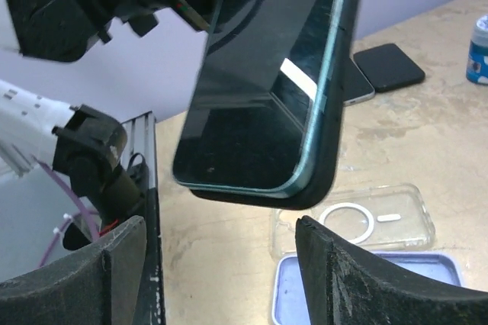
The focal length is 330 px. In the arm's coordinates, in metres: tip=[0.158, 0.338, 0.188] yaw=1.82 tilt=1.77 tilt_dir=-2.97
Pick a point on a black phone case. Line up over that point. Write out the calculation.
Black phone case: pixel (311, 194)
Spot straight below the gripper: (220, 222)
Gap right in the picture ≈ 0.040 m
Gap up in the picture ≈ -0.024 m, ignoring height (the point only appears above the landing spot because of the viewpoint)
Picture right, in the arm's axes = (cos(yaw), sin(yaw)) = (cos(1.82), sin(1.82)) = (-0.247, 0.969)
Picture up, in the arm's axes = (-sin(yaw), cos(yaw)) = (-0.969, -0.247)
Move = gap right × picture right + gap up × picture up = 0.040 × (-0.247, 0.969) + (-0.024) × (-0.969, -0.247) = (0.013, 0.045) m
New position = tip + move = (0.158, 0.338) + (0.013, 0.045) = (0.171, 0.383) m
Length of the move = √(0.013² + 0.045²) = 0.047 m
Lined up before the move (within 0.02 m)? 0.047 ≥ 0.02, so no
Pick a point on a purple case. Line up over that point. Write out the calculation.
Purple case: pixel (432, 265)
Spot straight below the gripper: (220, 222)
Gap right in the picture ≈ 0.127 m
Gap up in the picture ≈ 0.070 m, ignoring height (the point only appears below the landing spot because of the viewpoint)
Picture right, in the arm's axes = (cos(yaw), sin(yaw)) = (cos(1.82), sin(1.82)) = (-0.247, 0.969)
Picture up, in the arm's axes = (-sin(yaw), cos(yaw)) = (-0.969, -0.247)
Move = gap right × picture right + gap up × picture up = 0.127 × (-0.247, 0.969) + 0.070 × (-0.969, -0.247) = (-0.099, 0.106) m
New position = tip + move = (0.158, 0.338) + (-0.099, 0.106) = (0.059, 0.444) m
Length of the move = √((-0.099)² + 0.106²) = 0.145 m
Lined up before the move (within 0.02 m)? 0.145 ≥ 0.02, so no
